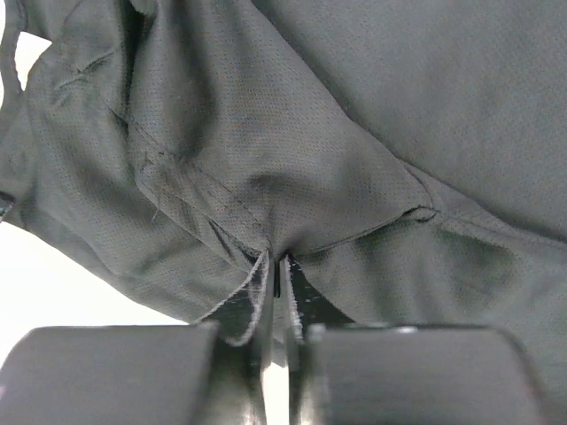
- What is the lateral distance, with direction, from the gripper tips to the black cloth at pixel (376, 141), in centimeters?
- 3.9 centimeters to the right, more or less.
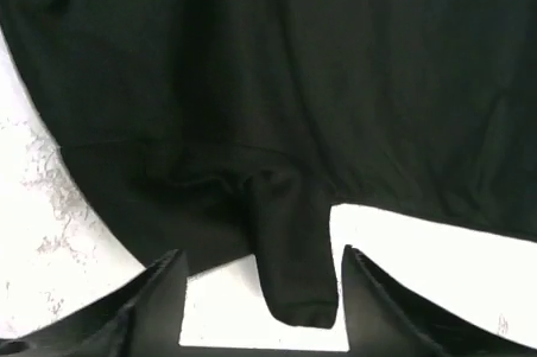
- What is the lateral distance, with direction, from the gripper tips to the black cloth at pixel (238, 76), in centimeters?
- 1.3 centimeters to the left, more or less.
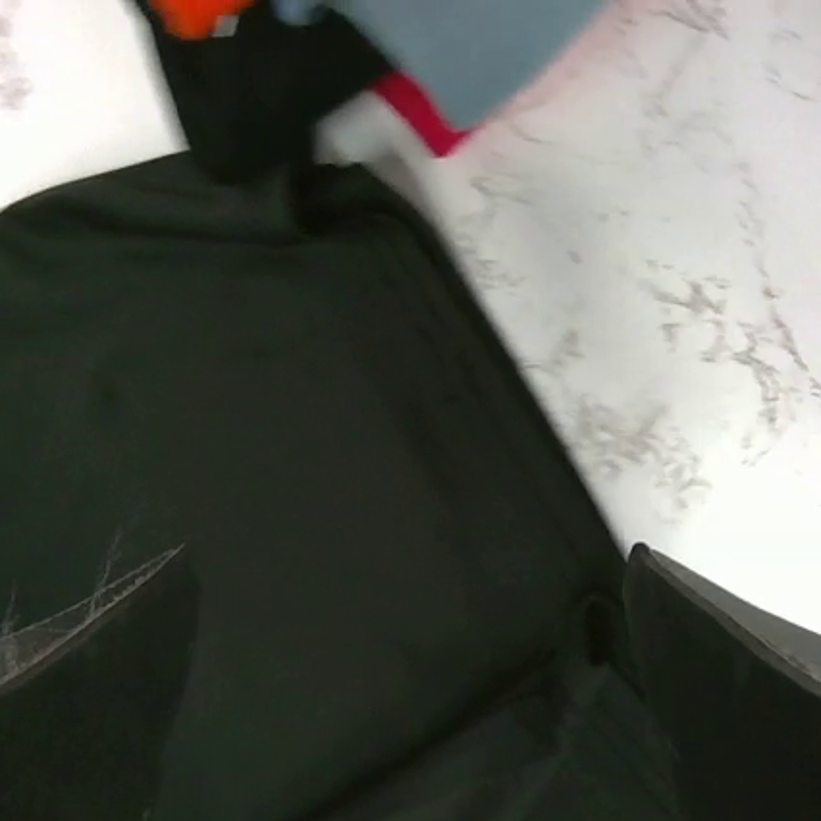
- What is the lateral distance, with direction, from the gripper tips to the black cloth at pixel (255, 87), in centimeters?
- 4.2 centimeters to the left, more or less.
